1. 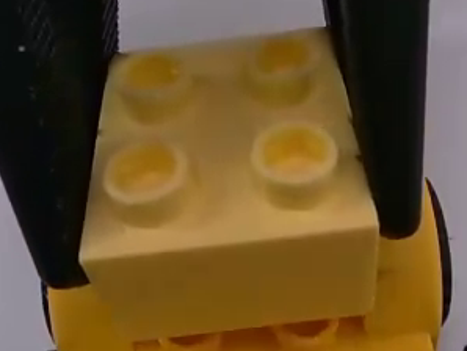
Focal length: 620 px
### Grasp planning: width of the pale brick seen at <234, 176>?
3.3 centimeters, roughly.

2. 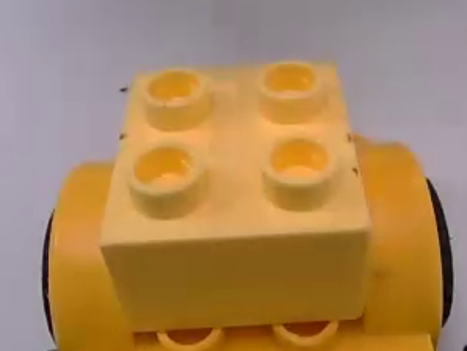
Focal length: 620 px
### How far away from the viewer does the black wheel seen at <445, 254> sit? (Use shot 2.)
I'd estimate 9.4 centimeters.

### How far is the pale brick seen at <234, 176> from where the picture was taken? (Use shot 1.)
Maybe 7.5 centimeters.

